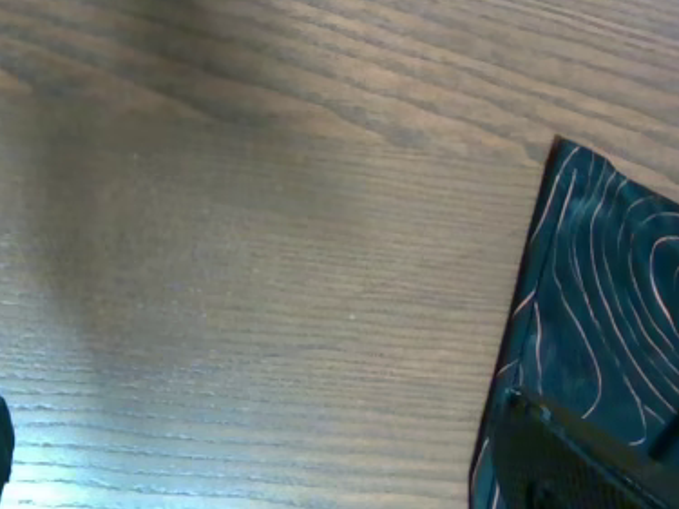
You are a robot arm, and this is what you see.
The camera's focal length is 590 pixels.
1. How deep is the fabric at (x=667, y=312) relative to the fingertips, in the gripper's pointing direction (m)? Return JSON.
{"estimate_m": 0.186}
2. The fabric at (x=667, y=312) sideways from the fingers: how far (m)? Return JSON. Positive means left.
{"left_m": -0.220}
